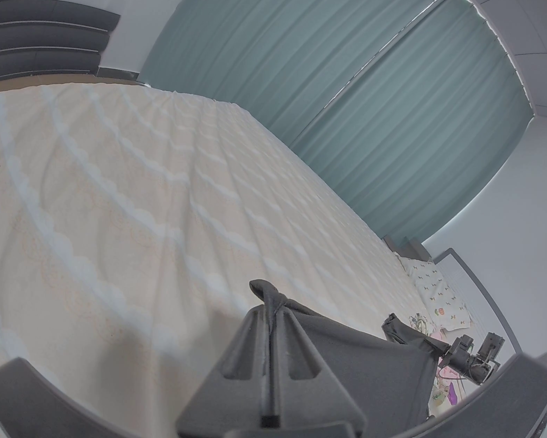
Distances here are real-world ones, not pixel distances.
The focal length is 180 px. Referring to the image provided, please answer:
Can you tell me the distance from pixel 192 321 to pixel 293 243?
0.224 meters

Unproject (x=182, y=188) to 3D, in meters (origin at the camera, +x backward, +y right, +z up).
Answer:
(-0.223, -0.121, 0.041)

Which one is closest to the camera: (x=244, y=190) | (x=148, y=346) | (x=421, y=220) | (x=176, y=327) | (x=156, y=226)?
(x=148, y=346)

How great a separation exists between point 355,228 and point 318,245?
0.515 metres

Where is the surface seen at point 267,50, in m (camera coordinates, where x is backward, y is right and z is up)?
(-1.115, -0.038, 1.344)

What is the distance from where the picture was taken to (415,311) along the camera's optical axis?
67.6cm

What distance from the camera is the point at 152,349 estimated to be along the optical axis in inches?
3.69

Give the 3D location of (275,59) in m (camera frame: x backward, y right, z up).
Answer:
(-1.141, 0.025, 1.263)

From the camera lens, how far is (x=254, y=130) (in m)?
0.790

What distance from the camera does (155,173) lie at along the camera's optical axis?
206mm

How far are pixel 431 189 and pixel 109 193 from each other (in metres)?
2.057

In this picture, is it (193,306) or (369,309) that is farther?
(369,309)

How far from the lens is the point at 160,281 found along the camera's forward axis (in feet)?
0.433

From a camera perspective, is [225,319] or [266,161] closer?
[225,319]

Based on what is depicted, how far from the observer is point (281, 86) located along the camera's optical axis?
123.6cm

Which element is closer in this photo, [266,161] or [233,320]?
[233,320]

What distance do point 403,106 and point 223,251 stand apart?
5.539ft

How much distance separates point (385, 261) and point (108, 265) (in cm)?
107.3

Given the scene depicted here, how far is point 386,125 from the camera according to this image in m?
1.202

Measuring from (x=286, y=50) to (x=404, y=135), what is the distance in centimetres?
116.2

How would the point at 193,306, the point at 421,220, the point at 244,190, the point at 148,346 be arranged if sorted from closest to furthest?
the point at 148,346, the point at 193,306, the point at 244,190, the point at 421,220

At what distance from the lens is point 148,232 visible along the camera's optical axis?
152 mm

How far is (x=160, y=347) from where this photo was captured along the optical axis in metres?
0.098
